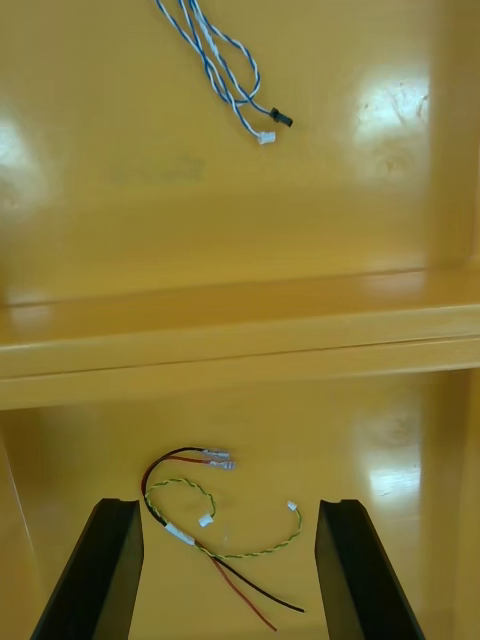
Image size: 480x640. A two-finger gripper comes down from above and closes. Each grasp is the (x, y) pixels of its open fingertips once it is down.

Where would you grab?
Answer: [[260, 139], [285, 90]]

